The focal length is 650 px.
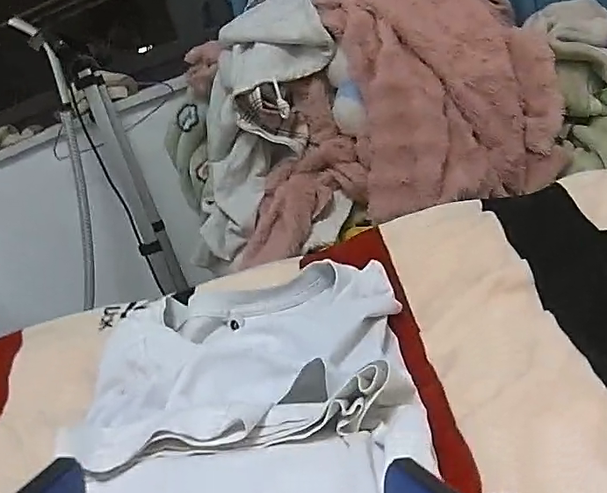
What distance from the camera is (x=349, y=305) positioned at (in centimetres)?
54.2

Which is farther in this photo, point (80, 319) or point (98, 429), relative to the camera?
point (80, 319)

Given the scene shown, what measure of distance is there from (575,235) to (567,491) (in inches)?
12.00

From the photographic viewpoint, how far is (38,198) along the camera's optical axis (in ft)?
5.825

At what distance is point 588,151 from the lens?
1.206 m

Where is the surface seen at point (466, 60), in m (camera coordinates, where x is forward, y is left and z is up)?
(1.149, -0.305, 0.347)

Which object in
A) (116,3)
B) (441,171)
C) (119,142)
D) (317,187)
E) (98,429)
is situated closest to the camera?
(98,429)

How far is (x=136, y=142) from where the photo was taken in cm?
165.2

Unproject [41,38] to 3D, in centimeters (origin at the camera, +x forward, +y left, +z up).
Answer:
(137.9, 59.4, 49.9)

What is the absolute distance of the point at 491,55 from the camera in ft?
3.803

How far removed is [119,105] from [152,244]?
1.397ft

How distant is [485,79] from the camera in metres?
1.147

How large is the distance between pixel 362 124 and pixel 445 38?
23.0 cm

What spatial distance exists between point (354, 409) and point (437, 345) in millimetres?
125

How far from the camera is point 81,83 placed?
4.581ft

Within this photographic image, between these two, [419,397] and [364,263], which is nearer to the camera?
[419,397]

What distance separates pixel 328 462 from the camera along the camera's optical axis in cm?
38.0

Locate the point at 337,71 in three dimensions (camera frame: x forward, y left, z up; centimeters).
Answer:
(122.0, -6.9, 33.5)

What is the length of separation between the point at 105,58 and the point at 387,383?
1.663 m

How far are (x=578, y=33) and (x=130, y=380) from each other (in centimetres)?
135.3

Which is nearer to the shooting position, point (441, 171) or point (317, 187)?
point (441, 171)

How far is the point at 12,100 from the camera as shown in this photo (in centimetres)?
182.1

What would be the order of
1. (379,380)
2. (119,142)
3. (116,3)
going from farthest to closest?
(116,3) → (119,142) → (379,380)
